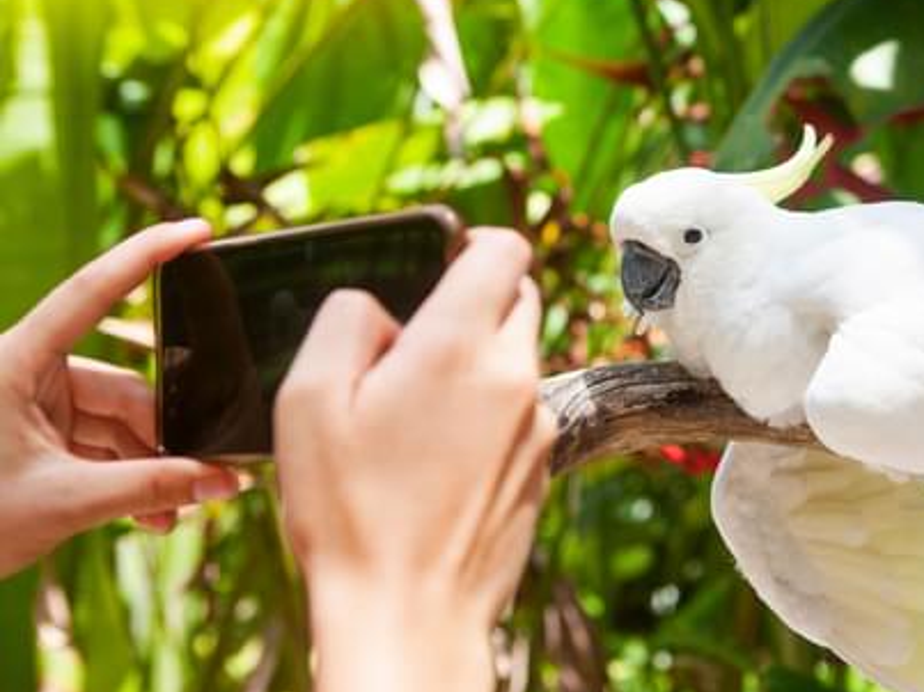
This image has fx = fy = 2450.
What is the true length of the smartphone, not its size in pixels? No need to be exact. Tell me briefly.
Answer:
Roughly 0.14 m.
